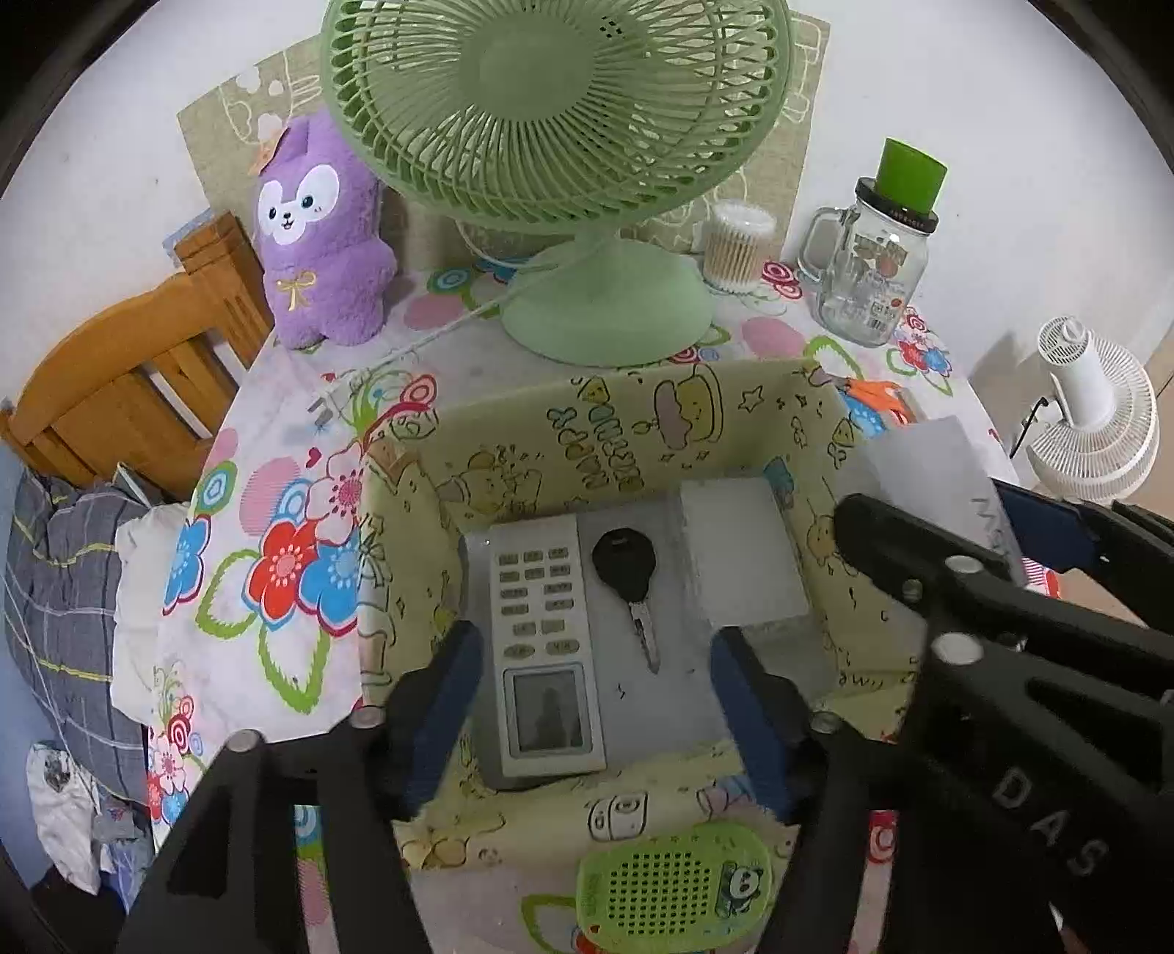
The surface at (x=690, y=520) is 39 millimetres above the table.
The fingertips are 90 millimetres off the table.
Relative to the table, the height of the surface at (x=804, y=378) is 90 millimetres.
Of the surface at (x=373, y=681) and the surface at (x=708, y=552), the surface at (x=708, y=552) is lower.
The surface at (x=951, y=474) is 145 millimetres above the table.
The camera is 222 millimetres above the table.
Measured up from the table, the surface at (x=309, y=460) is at 0 millimetres.
